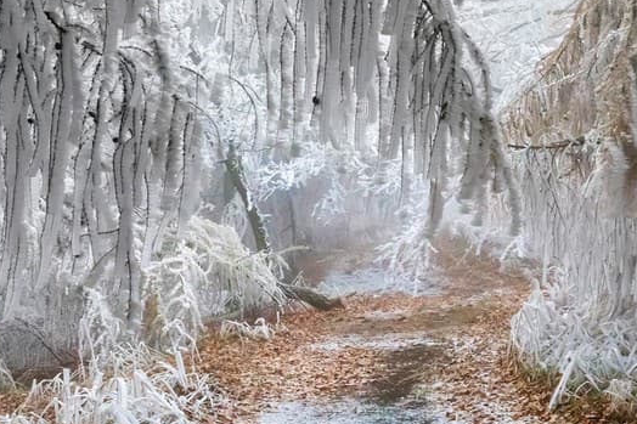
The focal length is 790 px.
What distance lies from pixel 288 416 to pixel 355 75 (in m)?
4.56

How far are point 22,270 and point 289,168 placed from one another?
1357cm

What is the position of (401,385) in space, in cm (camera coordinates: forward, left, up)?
(654, -70, -146)

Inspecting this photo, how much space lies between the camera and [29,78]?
1.37m

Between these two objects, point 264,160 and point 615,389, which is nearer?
point 615,389

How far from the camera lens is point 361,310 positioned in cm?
1172

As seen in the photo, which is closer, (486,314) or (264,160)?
(486,314)

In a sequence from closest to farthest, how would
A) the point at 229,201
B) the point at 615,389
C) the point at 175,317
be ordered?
the point at 615,389 < the point at 175,317 < the point at 229,201

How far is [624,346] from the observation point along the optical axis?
5.27 meters

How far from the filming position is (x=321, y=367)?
7.44m

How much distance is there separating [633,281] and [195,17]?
24.0 ft

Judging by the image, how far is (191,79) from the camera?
184cm

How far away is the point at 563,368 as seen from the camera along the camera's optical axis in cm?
536

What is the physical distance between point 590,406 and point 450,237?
11.1 meters

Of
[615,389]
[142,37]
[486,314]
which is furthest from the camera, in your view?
[486,314]

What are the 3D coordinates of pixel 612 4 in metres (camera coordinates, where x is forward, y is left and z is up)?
(4.64, -1.76, 1.24)

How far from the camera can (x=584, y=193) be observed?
4.42 meters

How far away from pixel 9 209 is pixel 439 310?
10.2m

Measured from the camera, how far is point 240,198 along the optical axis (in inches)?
527

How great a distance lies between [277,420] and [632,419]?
7.98 ft

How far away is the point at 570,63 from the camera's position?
5097 millimetres

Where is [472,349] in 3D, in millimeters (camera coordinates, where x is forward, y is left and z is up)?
(7607, -1507, -1346)

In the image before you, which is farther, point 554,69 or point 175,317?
point 175,317
